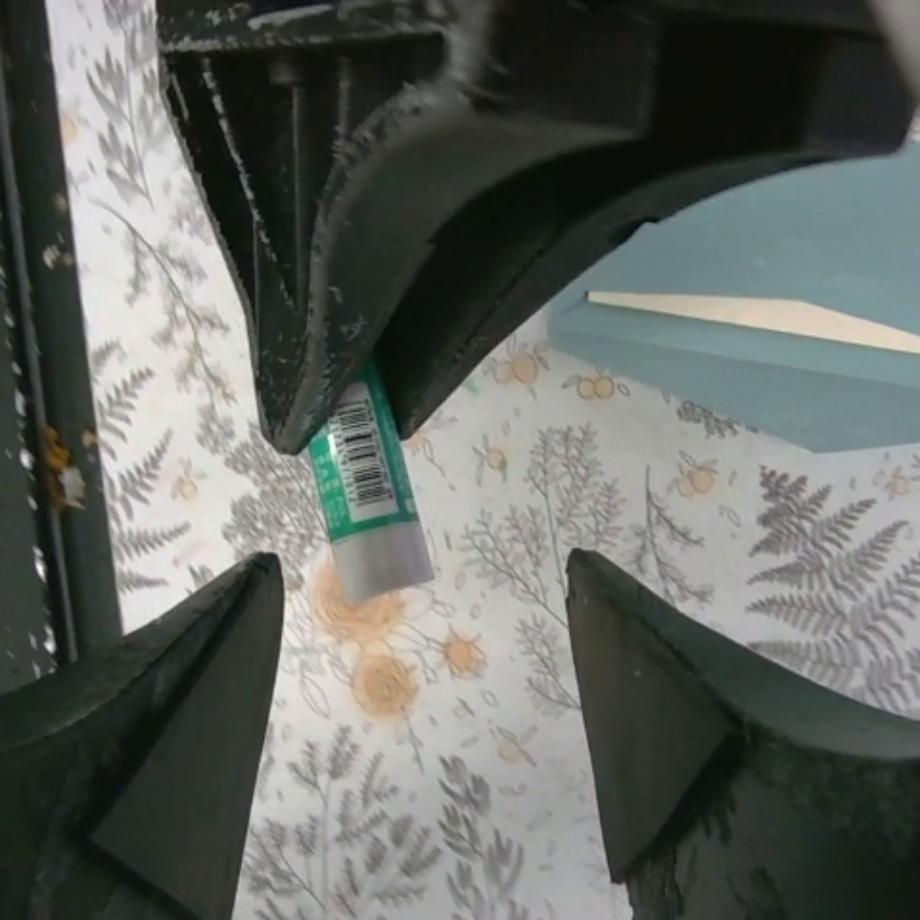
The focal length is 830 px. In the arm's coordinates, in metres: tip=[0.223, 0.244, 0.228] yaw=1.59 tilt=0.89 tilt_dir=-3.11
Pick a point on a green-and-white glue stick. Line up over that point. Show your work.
Green-and-white glue stick: at (367, 493)
Where the gripper would land: (424, 562)
Error right in the picture ≈ -0.012 m
Error up in the picture ≈ 0.014 m
Picture right, in the arm's axes = (cos(yaw), sin(yaw)) = (cos(1.59), sin(1.59)) = (-0.019, 1.000)
Picture up, in the arm's axes = (-sin(yaw), cos(yaw)) = (-1.000, -0.019)
Move = error right × picture right + error up × picture up = -0.012 × (-0.019, 1.000) + 0.014 × (-1.000, -0.019) = (-0.014, -0.012) m
Target = tip + move = (0.223, 0.244) + (-0.014, -0.012) = (0.209, 0.232) m
Length of the move = √((-0.014)² + (-0.012)²) = 0.018 m
Lined up to begin with (within 0.02 m)? 0.018 < 0.02, so yes
